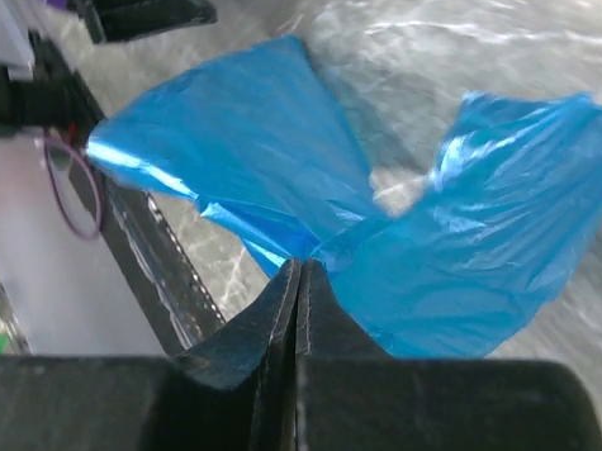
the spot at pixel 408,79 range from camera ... 13 in
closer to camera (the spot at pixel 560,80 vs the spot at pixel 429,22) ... the spot at pixel 560,80
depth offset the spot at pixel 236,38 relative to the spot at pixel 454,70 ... 5 in
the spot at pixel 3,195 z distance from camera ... 34 in
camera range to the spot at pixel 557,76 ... 11 in
